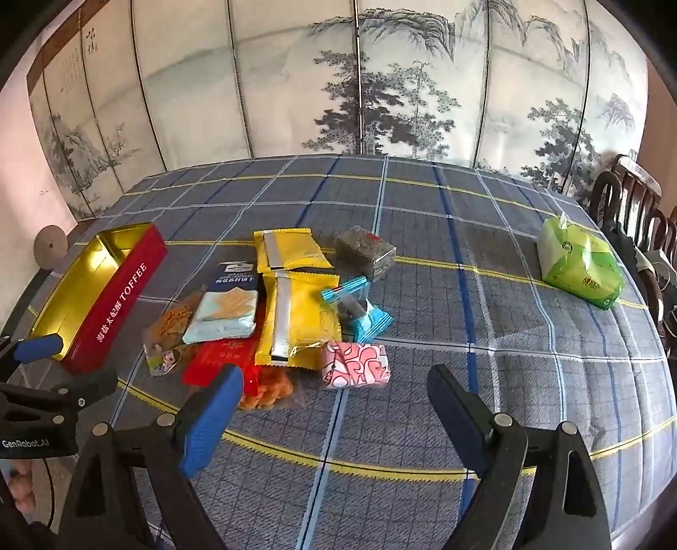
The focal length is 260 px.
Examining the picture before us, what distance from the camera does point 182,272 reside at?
11.47 inches

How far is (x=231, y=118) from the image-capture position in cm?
87.0

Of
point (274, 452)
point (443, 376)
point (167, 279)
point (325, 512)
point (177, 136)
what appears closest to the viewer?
point (443, 376)

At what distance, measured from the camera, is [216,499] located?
12.9 cm

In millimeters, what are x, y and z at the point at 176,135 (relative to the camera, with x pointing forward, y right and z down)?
(899, -747, -747)

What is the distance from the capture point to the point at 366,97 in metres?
0.738

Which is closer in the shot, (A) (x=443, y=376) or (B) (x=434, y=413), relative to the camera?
(A) (x=443, y=376)

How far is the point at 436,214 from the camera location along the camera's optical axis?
1.136 feet

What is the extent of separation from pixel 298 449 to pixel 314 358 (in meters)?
0.070

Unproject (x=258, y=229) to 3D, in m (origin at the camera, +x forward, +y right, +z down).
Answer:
(0.340, -0.103, -0.088)

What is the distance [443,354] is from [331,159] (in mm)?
468

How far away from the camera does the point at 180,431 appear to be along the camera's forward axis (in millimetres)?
62

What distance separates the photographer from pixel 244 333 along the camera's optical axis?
192 mm

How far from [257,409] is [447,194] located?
416mm

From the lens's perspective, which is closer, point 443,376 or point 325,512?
point 443,376

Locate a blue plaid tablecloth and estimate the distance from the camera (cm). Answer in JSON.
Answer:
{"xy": [466, 237], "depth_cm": 30.9}

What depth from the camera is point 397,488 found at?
0.136 meters

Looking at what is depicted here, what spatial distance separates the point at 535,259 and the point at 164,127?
1.434 meters
